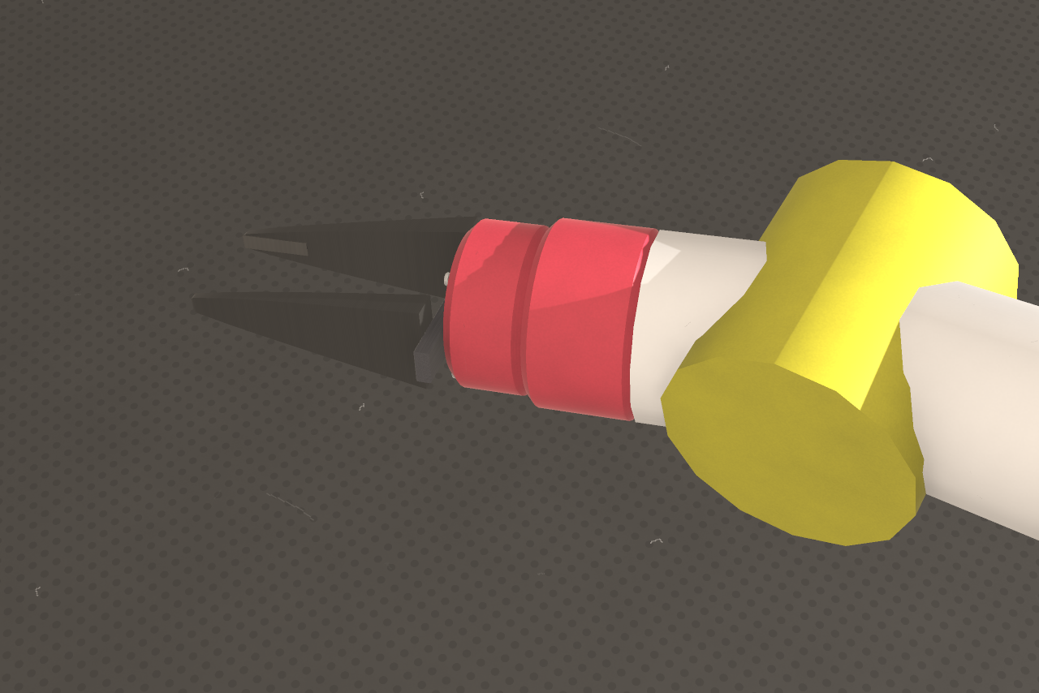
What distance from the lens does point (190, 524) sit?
81.0 centimetres

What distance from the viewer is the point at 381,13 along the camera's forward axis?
1.06 m

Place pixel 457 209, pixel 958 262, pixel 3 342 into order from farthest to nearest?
pixel 457 209 > pixel 3 342 > pixel 958 262

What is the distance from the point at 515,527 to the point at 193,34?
0.47 meters

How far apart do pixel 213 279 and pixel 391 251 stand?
0.35 m

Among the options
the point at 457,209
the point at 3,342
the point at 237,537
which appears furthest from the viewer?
the point at 457,209

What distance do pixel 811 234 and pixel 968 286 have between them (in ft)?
0.18

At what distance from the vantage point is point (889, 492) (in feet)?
1.60

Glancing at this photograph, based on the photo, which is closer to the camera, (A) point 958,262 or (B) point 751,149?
(A) point 958,262

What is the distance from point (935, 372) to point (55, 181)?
2.204 ft

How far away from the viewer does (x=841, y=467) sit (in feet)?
1.61

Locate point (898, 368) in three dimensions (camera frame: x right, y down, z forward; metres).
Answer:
(0.122, 0.007, 0.475)

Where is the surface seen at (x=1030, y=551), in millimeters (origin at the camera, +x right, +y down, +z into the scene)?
(276, 111, 795)

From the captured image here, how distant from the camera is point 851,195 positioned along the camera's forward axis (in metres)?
0.52

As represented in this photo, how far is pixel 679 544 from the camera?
0.80 m

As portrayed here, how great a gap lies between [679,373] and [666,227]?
0.45 m

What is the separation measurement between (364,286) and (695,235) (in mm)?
410

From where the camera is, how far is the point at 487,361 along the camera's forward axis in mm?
536

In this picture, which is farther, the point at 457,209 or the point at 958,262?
the point at 457,209

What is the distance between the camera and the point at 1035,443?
0.45 m

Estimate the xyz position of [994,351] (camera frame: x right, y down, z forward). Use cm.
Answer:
(15.0, 0.2, 46.3)

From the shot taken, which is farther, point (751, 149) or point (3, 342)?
point (751, 149)

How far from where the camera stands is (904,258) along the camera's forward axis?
1.622 ft
